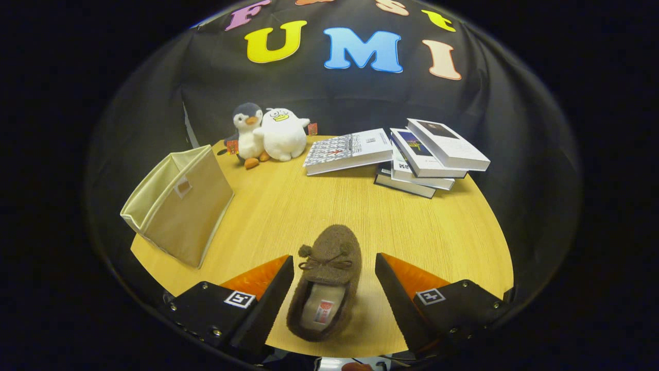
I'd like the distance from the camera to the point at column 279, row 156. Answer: 51.8 centimetres from the camera.
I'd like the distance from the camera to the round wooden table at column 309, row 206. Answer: 38.9 centimetres from the camera.
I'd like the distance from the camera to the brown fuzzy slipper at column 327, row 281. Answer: 19.3 centimetres from the camera.
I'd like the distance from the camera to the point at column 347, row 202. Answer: 39.1 centimetres from the camera.
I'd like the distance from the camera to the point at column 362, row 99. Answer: 64.5 centimetres from the camera.
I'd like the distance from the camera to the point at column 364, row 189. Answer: 42.1 centimetres from the camera.
